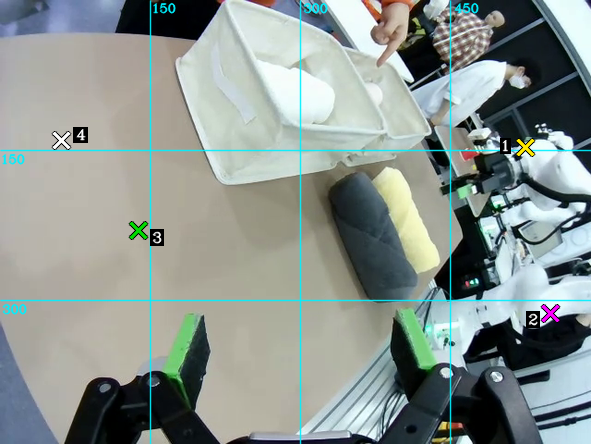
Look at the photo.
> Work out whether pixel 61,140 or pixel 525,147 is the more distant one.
pixel 525,147
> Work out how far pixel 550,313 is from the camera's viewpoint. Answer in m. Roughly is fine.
roughly 0.70 m
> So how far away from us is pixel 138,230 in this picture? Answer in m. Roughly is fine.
roughly 0.33 m
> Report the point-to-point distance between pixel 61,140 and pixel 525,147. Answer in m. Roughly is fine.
roughly 0.89 m
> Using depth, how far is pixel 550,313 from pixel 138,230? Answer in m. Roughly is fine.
roughly 0.97 m
